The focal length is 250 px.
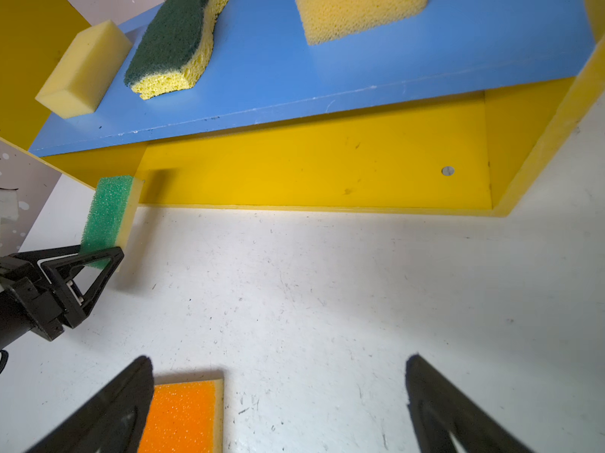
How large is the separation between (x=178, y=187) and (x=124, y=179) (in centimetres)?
7.1

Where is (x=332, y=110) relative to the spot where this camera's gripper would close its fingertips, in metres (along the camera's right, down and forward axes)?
(0.027, -0.113, 0.058)

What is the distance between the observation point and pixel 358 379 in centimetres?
21.6

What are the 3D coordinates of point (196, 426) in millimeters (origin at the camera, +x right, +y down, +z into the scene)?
(-95, 167, 223)

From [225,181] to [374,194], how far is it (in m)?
0.193

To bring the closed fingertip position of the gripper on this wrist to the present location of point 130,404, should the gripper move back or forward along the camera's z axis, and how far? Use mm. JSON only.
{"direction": "back", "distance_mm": 18}

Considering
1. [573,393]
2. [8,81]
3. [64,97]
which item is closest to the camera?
[573,393]

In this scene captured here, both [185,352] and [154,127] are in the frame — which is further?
[185,352]

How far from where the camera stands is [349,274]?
250 millimetres

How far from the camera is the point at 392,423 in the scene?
199 millimetres

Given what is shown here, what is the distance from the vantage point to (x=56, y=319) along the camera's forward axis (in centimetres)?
23.1

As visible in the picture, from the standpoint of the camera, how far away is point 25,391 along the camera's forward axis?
0.332 m

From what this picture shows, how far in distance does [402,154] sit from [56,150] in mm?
382

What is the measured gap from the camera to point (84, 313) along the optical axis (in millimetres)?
247

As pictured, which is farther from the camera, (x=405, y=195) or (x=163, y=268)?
(x=163, y=268)

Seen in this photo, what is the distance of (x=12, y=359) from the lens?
14.39 inches

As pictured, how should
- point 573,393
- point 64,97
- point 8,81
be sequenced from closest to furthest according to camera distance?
point 573,393 → point 64,97 → point 8,81

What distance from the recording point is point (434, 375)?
85 mm

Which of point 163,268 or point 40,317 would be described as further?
point 163,268

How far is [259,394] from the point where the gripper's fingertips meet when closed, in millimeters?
173

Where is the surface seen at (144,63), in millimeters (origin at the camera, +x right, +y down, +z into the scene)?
(-126, -122, 191)

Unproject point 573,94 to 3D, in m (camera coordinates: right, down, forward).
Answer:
(0.119, -0.055, 0.123)

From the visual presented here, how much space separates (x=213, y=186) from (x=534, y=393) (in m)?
0.352

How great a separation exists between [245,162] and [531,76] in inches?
11.00

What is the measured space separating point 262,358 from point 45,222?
1.874ft

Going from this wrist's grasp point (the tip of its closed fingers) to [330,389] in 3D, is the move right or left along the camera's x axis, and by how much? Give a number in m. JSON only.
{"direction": "right", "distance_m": 0.032}

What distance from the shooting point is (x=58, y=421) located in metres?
0.295
